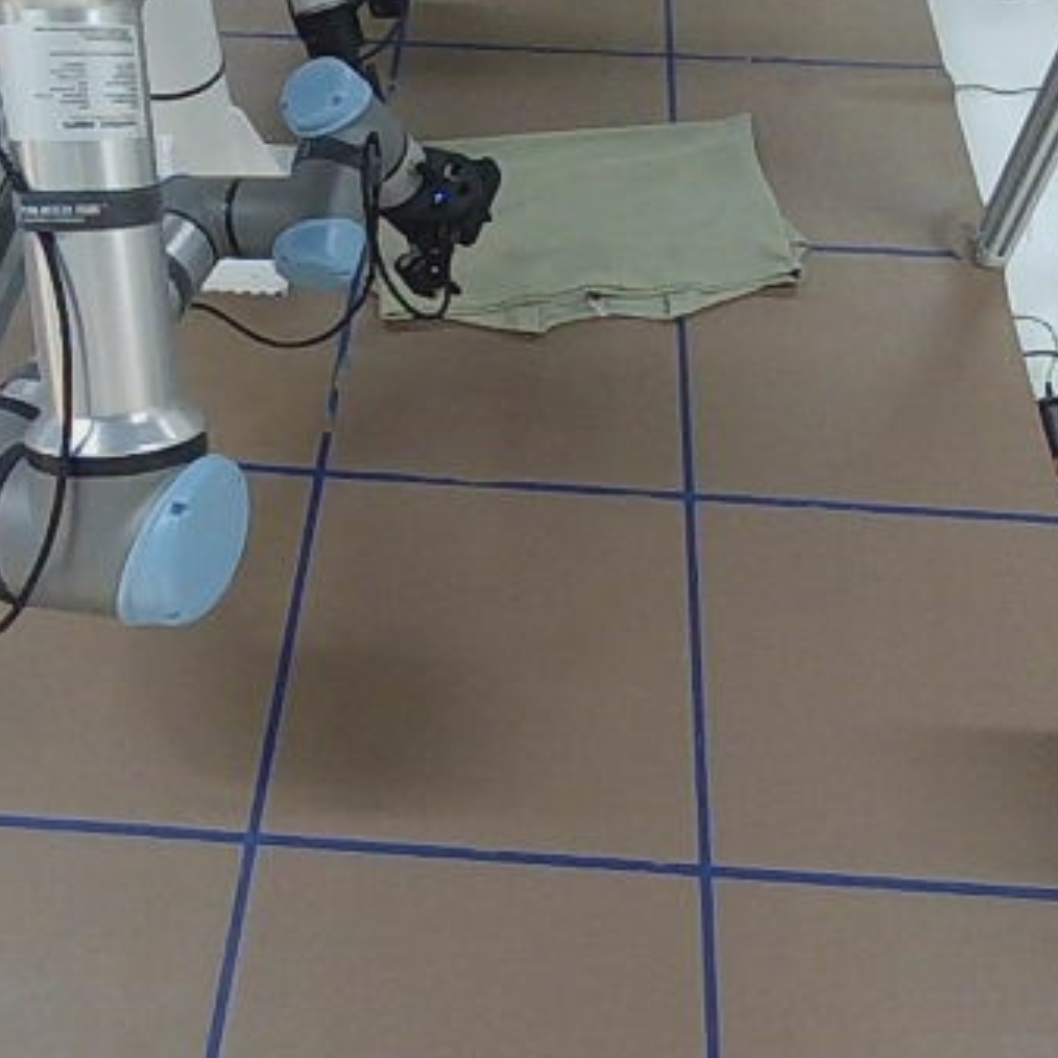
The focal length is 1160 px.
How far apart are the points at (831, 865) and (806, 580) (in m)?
0.30
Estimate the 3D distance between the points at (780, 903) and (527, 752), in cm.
25.3
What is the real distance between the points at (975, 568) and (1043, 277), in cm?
60.4
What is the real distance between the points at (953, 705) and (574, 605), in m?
0.37
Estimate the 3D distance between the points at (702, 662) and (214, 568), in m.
0.54
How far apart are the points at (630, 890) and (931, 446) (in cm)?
61.2
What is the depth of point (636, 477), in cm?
125.3
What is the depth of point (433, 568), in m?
1.18
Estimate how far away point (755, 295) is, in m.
1.40
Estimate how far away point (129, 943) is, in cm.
97.0
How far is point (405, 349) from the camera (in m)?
1.35
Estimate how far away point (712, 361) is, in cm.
135.2
